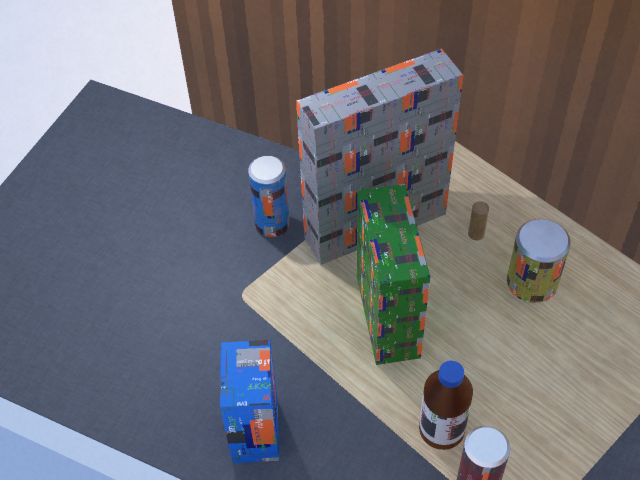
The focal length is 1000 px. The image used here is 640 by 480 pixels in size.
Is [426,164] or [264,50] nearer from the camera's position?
[426,164]

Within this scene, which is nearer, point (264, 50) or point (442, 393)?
point (442, 393)

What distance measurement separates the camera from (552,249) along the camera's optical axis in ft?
4.44

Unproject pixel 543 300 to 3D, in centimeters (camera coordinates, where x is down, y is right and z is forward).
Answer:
(8.7, 32.0, 142.4)

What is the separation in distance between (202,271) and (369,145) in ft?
1.10

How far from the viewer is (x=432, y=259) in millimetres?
1482

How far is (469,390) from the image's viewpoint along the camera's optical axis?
1.22m

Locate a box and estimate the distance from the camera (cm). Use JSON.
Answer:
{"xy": [377, 146], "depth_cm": 132.6}

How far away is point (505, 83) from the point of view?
1701 mm

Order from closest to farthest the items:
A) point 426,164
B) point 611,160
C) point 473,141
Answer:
point 426,164, point 611,160, point 473,141

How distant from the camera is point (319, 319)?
1424 mm

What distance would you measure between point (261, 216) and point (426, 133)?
0.28m

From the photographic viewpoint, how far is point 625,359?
54.08 inches

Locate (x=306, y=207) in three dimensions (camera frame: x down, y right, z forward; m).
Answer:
(-0.047, -0.019, 1.429)

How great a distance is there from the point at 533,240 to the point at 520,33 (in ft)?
1.36

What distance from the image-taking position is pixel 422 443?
1306 mm

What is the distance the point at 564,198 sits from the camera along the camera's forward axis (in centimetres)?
185.2

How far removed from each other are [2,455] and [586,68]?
1.14 meters
